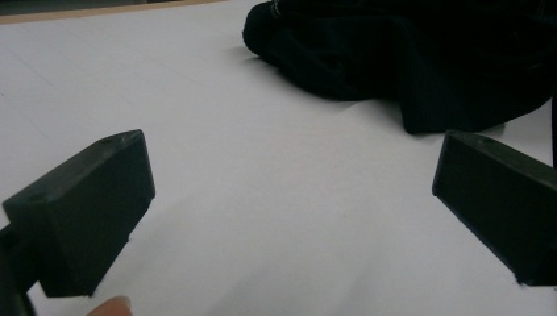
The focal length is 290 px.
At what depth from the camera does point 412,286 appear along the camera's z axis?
0.438ft

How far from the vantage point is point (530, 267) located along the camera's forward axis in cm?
6.1

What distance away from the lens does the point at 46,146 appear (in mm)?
167

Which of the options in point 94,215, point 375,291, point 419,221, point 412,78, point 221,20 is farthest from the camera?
point 221,20

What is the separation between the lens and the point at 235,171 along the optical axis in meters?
0.173

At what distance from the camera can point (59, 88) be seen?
217 mm

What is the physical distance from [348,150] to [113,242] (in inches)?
6.65

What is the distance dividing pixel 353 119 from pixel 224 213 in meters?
0.149

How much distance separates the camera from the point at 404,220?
165 mm

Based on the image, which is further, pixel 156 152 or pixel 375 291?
pixel 156 152

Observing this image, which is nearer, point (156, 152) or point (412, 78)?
point (156, 152)

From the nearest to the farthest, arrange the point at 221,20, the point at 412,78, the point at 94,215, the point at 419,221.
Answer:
1. the point at 94,215
2. the point at 419,221
3. the point at 412,78
4. the point at 221,20

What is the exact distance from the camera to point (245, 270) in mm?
127

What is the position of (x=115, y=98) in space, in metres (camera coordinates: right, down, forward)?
(-0.125, -0.046, 0.217)

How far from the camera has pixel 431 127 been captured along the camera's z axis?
0.241 m

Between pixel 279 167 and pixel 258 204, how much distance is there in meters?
0.034

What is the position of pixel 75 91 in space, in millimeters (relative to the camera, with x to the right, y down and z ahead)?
(-156, -51, 217)

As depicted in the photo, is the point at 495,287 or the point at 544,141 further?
the point at 544,141

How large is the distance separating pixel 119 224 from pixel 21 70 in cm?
25.0

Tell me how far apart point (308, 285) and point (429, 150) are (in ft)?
0.522

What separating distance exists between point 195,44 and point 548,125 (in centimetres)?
40.2

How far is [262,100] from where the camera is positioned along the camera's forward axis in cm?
24.6

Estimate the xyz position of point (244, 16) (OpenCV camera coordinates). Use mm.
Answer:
(-55, -226, 452)
